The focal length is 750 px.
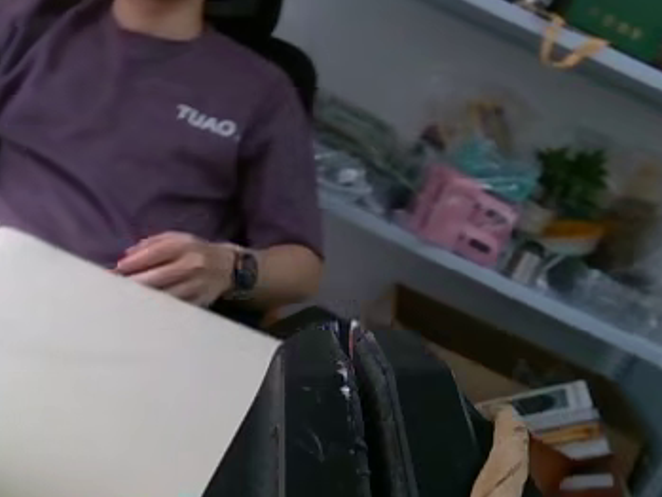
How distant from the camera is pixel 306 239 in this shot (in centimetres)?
103.4

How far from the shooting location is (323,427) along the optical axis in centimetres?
6.9

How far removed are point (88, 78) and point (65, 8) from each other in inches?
4.61

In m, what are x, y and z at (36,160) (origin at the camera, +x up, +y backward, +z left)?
(0.114, -0.946, 0.379)

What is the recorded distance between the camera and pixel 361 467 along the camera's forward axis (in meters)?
0.065

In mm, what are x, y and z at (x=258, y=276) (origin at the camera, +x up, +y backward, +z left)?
(-34, -901, 88)

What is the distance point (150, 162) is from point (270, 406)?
36.10 inches

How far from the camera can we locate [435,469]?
65mm

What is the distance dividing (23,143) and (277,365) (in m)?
0.970

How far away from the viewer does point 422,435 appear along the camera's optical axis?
0.068m

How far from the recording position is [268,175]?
102.7 centimetres

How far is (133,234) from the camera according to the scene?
0.941 m

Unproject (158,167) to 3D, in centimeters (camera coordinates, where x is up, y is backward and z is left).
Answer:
(10.3, -95.9, 22.3)

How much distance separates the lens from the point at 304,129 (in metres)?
1.081

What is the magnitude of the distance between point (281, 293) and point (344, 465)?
89.2 centimetres

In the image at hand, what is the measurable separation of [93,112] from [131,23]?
13.0 cm

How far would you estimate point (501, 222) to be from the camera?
170.7 centimetres

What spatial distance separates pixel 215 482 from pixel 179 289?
741 mm
